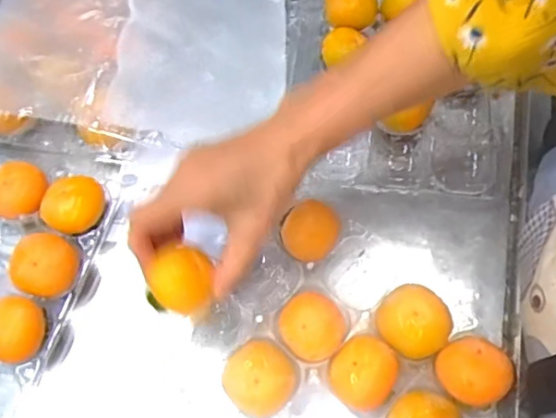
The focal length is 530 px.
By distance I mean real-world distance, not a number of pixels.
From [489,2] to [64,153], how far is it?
0.353m

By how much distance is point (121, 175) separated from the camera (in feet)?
1.587

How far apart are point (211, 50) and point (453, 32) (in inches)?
9.10

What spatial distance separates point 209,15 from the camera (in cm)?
49.6

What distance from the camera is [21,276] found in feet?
1.332

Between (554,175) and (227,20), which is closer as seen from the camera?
(554,175)

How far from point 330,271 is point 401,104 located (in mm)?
159

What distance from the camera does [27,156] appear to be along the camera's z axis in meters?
0.468

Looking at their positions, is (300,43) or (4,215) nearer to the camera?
(4,215)

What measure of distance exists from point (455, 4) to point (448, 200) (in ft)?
0.598

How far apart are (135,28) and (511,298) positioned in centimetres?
38.2

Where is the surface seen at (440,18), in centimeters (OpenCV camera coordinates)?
(9.8, -11.5, 32.3)

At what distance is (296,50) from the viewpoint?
50.5cm

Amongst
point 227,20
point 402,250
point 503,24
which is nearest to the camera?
point 503,24

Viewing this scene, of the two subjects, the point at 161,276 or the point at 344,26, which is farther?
the point at 344,26

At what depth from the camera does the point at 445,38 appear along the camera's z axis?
12.71 inches

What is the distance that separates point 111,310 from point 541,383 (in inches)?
12.82

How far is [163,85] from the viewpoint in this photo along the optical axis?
45.7cm

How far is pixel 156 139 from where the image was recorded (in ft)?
1.408

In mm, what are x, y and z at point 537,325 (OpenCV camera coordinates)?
(163, 74, 336)

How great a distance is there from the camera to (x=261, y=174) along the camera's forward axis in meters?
0.337

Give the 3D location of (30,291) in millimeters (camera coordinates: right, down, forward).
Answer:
(-190, 64, 412)

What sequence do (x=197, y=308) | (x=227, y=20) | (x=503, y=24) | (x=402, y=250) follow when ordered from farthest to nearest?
(x=227, y=20), (x=402, y=250), (x=197, y=308), (x=503, y=24)
